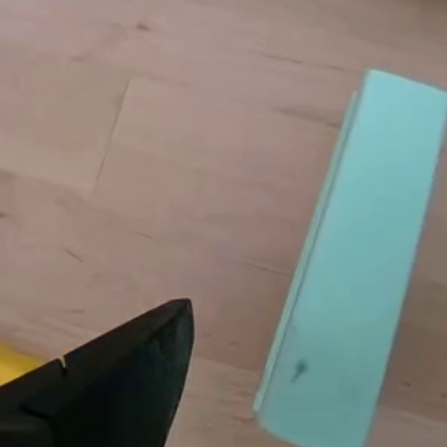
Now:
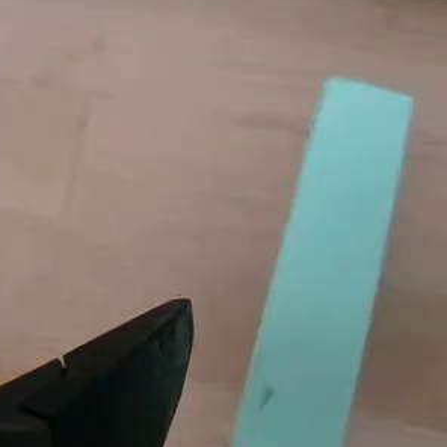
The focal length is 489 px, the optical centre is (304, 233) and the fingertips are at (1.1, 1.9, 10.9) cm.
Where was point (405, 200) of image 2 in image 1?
[436, 196]
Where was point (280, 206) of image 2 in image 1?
[308, 195]
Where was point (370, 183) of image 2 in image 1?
[406, 179]
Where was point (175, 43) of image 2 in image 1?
[215, 30]
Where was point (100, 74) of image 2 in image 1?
[139, 56]
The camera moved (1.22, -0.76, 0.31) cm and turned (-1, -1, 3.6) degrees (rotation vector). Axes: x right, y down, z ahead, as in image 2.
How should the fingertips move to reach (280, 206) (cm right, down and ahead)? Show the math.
In image 1: (308, 195)
Lens distortion: small
With the camera's turn undone = (308, 195) rotated by (1, 1, -3.6) degrees = (314, 186)
Shift in x = 314 - 280 = 34 px
Pixels from centre = 314 - 304 = 10 px
Depth = (focal length * move right - pixels from centre * move ahead) / shift = (489 * 1.22 - 10 * 0.31) / 34 = (596.58 - 3.1) / 34 = 593.48 / 34 = 17.5 cm
Right of the camera = (x - centre x) * depth / focal length = (280 - 304) * 17.5 / 489 = -0.9 cm
Down from the camera = (y - centre y) * depth / focal length = (206 - 233) * 17.5 / 489 = -1.0 cm
From the fingertips = (right, down, depth) - fingertips = (-0.9, -1.0, 17.5) - (1.1, 1.9, 10.9) = (-2.0, -2.9, 6.6) cm
Between the fingers? no
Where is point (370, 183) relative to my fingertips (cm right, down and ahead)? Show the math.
In image 1: (406, 179)
Lens distortion: small
With the camera's turn undone = (406, 179) rotated by (1, 1, -3.6) degrees = (411, 164)
Shift in x = 411 - 370 = 41 px
Pixels from centre = 411 - 304 = 107 px
Depth = (focal length * move right - pixels from centre * move ahead) / shift = (489 * 1.22 - 107 * 0.31) / 41 = (596.58 - 33.17) / 41 = 563.41 / 41 = 13.7 cm
Right of the camera = (x - centre x) * depth / focal length = (370 - 304) * 13.7 / 489 = 1.8 cm
Down from the camera = (y - centre y) * depth / focal length = (183 - 233) * 13.7 / 489 = -1.4 cm
From the fingertips = (right, down, depth) - fingertips = (1.8, -1.4, 13.7) - (1.1, 1.9, 10.9) = (0.7, -3.3, 2.8) cm
Between the fingers? no
